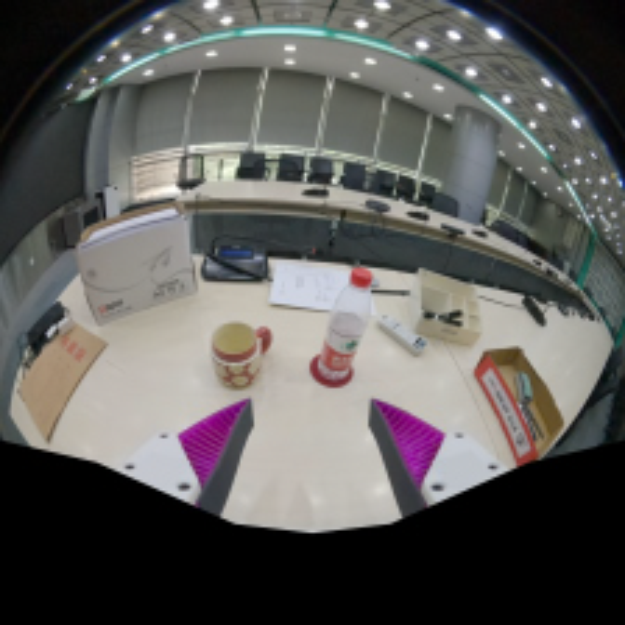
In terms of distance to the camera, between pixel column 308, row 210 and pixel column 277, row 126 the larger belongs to pixel column 277, row 126.
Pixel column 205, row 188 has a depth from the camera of 176 cm.
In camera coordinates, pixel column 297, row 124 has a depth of 372 cm.
